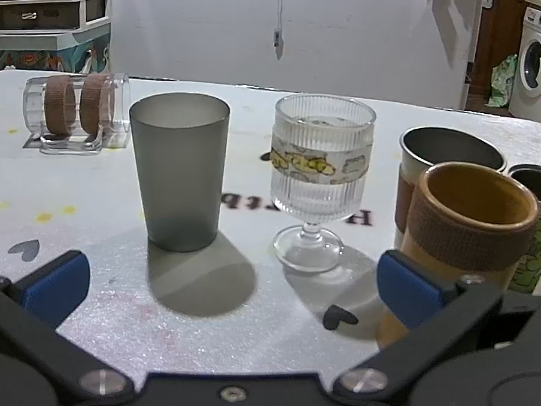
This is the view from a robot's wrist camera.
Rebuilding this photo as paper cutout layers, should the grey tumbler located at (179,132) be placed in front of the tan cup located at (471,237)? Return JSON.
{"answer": "no"}

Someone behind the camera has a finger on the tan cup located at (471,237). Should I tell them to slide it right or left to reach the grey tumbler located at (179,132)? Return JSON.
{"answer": "left"}

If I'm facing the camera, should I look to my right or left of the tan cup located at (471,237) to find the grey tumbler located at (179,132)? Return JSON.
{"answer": "right"}

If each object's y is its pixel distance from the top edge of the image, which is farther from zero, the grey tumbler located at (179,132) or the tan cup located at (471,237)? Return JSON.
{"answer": "the tan cup"}

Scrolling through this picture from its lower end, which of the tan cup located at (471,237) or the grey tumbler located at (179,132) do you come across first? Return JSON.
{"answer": "the tan cup"}

